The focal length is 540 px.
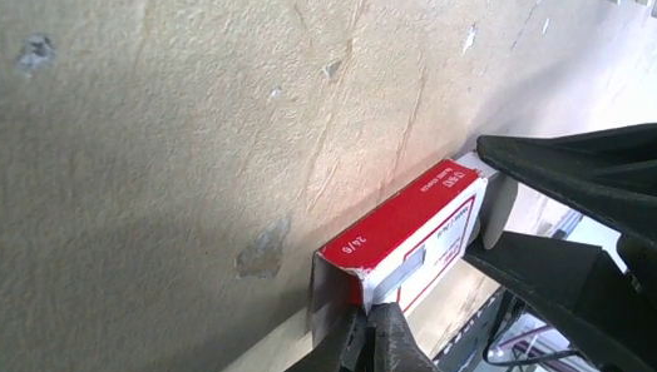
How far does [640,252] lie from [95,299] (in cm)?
20.0

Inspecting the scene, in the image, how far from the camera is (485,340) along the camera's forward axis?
489mm

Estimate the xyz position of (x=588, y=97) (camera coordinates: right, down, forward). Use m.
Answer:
(0.186, -0.064, 0.368)

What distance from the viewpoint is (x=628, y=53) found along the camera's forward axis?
16.71 inches

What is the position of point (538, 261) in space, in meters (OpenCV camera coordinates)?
(0.085, 0.030, 0.207)

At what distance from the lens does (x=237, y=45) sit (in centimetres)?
8.6

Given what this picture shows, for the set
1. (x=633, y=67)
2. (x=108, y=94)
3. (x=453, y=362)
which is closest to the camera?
(x=108, y=94)

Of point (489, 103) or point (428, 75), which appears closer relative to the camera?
point (428, 75)

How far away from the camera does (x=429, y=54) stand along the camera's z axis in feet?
0.452

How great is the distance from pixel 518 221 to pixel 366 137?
0.267 meters

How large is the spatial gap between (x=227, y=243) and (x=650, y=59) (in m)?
0.633

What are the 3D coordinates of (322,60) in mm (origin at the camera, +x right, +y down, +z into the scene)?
(-1, -23, 104)

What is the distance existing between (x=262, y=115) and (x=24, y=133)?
40mm

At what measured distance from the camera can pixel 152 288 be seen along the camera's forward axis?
0.096 metres

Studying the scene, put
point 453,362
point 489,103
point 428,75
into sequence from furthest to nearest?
point 453,362, point 489,103, point 428,75

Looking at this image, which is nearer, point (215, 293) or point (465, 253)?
point (215, 293)

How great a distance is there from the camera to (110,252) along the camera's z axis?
85mm

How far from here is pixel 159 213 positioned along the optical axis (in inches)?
3.53

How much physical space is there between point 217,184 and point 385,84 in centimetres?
5.1

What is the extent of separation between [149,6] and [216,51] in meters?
0.013

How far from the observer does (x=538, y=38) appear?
206 millimetres

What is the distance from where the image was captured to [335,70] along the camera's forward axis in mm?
109

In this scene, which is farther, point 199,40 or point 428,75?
point 428,75
